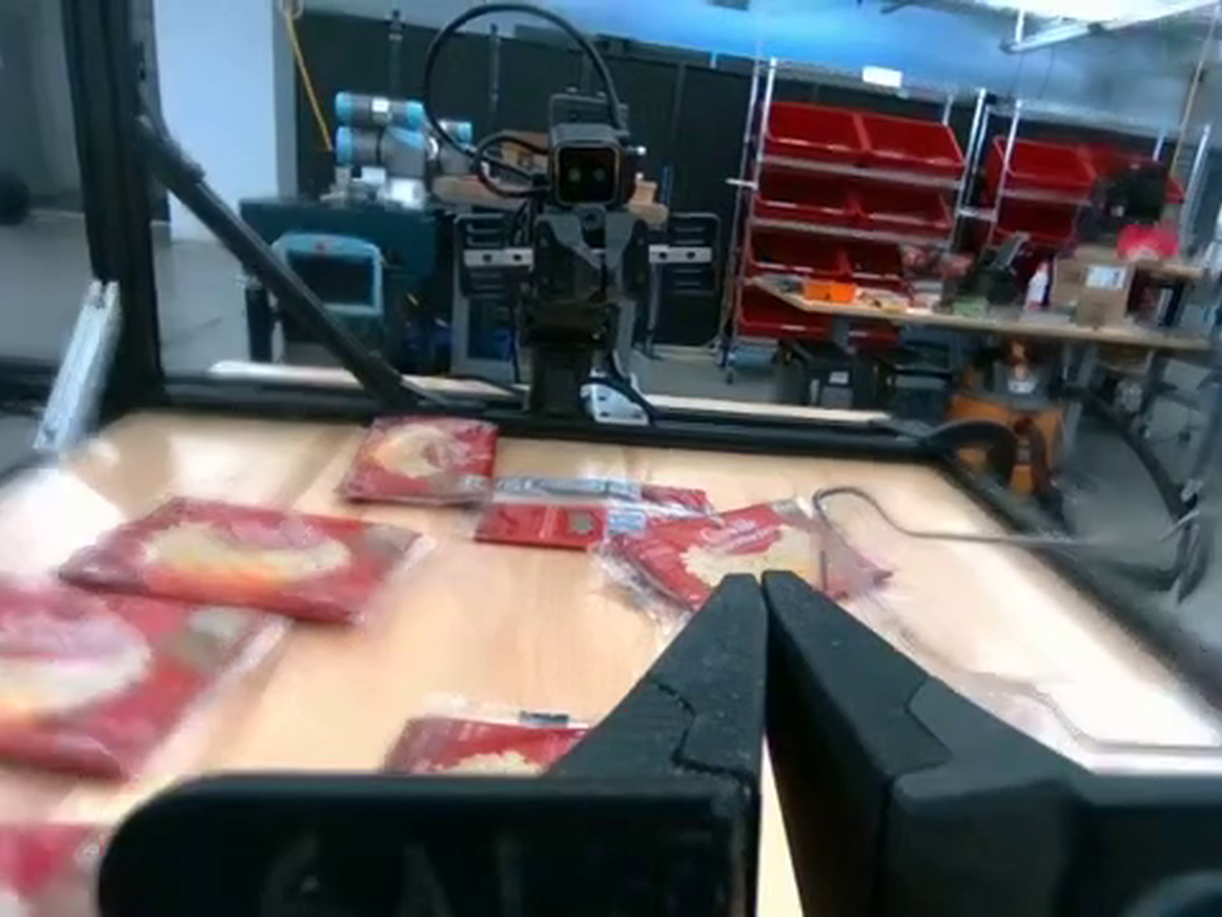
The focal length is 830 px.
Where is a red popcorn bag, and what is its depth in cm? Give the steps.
Position in the image: (207, 551)
Endpoints: (103, 537), (385, 578)
Span in the image = √((385 − 103)² + (578 − 537)²) = 285 px
Real span ≈ 16.0 cm
Distance from the camera = focal length × real span ÷ span in the image = 830 × 16.0 ÷ 285 = 46.6 cm
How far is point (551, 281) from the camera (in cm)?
56.5
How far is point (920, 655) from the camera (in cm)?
46.3
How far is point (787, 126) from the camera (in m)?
4.183
